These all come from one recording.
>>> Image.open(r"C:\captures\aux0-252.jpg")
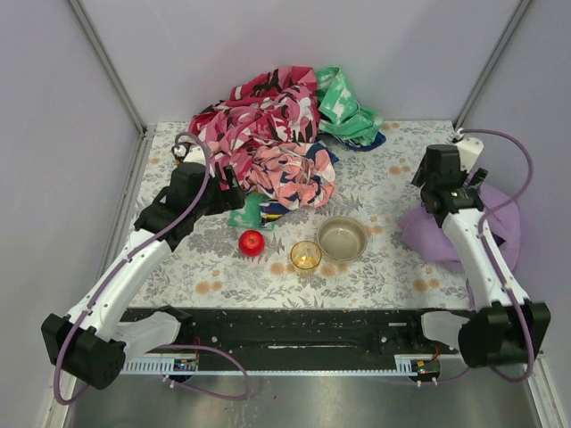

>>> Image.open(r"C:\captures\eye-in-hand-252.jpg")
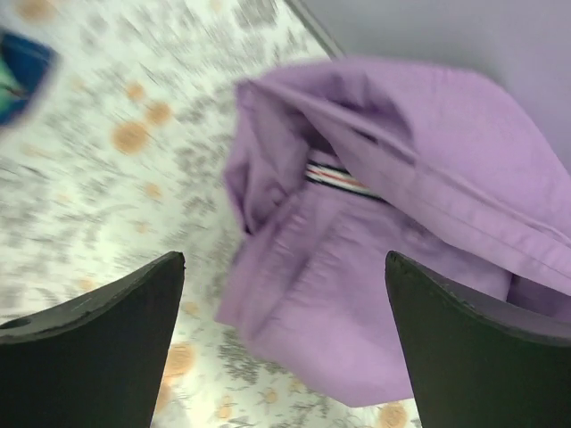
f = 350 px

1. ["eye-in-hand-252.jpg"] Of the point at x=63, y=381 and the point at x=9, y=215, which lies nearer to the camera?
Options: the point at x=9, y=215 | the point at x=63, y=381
the point at x=63, y=381
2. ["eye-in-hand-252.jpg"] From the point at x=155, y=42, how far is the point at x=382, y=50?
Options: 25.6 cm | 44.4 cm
25.6 cm
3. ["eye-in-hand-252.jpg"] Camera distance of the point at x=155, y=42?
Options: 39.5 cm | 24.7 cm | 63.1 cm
39.5 cm
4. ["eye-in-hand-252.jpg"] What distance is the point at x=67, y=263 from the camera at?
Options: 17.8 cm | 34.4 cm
34.4 cm
